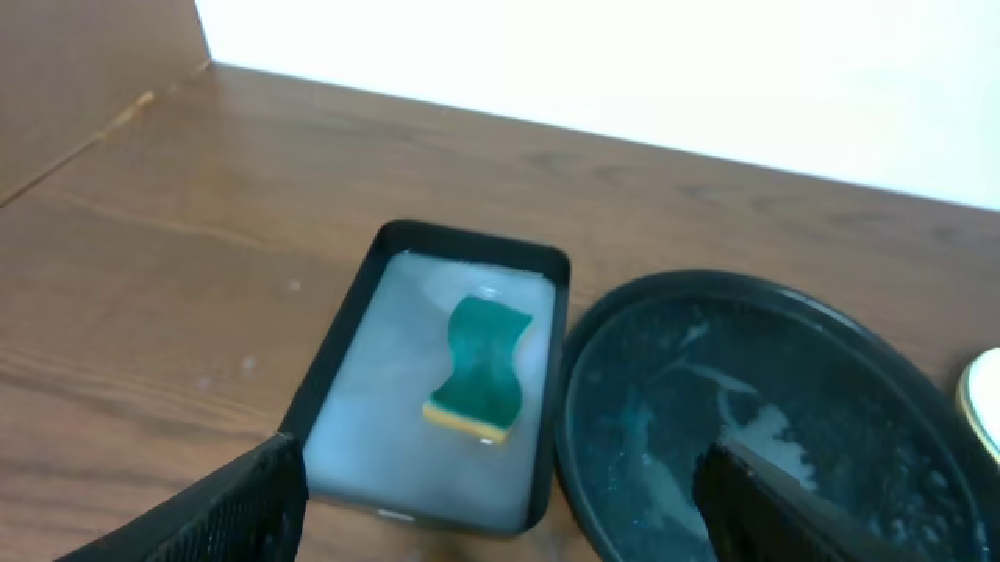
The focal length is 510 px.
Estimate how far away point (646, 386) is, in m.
0.44
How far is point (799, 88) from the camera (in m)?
0.62
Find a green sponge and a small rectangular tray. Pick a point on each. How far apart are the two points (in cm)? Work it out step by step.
Green sponge: pixel (474, 405), depth: about 38.2 cm
Small rectangular tray: pixel (414, 236), depth: about 50.5 cm
Difference in the image plane: about 15.3 cm
Depth difference = 50.5 - 38.2 = 12.3 cm
Distance = sqrt(difference in the image plane^2 + depth difference^2) = sqrt(15.3^2 + 12.3^2) = 19.6 cm
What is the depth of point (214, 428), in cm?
37.8
